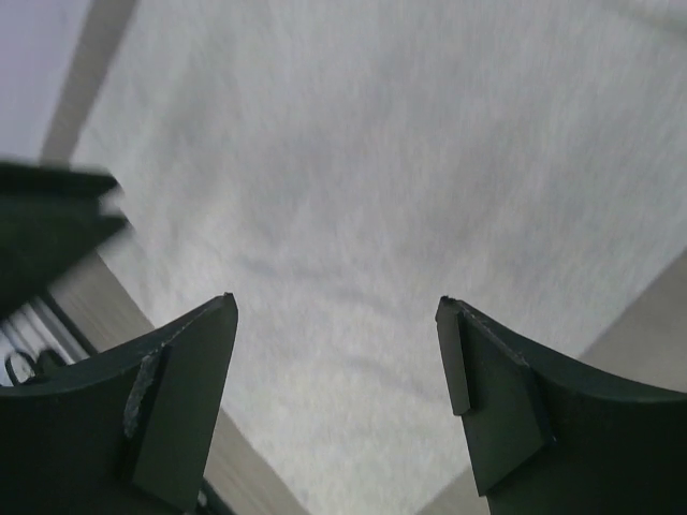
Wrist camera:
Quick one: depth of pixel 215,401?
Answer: I'd estimate 129 mm.
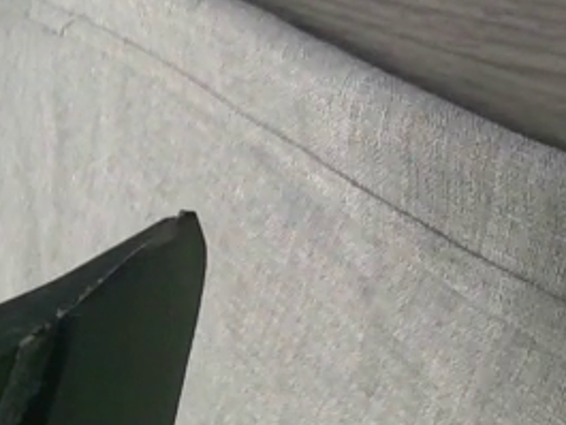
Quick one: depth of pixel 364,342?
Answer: I'd estimate 201 mm.
